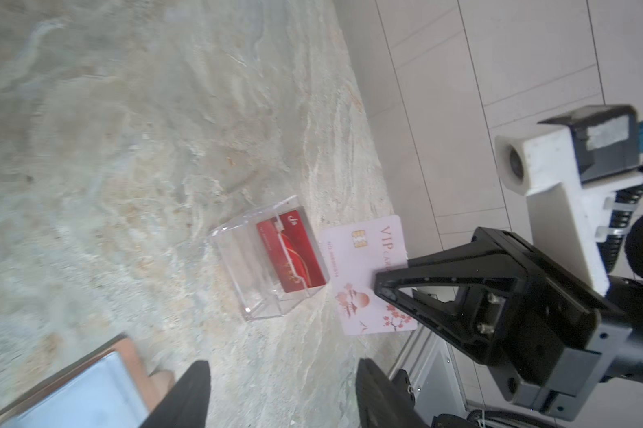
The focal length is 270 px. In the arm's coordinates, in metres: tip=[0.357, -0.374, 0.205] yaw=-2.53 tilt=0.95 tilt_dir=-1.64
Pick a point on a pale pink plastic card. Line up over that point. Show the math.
Pale pink plastic card: at (358, 267)
Spot straight below the gripper: (133, 318)
Offset right in the picture: about 0.111 m
Offset up in the picture: about 0.036 m
Picture right, in the arm's axes = (cos(yaw), sin(yaw)) = (cos(-2.53), sin(-2.53)) = (-0.819, -0.574)
Picture up, in the arm's axes = (-sin(yaw), cos(yaw)) = (0.574, -0.819)
Move = offset right * picture right + offset up * picture up = 0.111 * (-0.819, -0.574) + 0.036 * (0.574, -0.819) = (-0.070, -0.093) m
New position = tip + move = (0.357, -0.374) + (-0.070, -0.093) = (0.287, -0.467) m
Length of the move = sqrt((-0.070)^2 + (-0.093)^2) = 0.116 m
Lined up to begin with (within 0.02 m)? 0.116 >= 0.02, so no
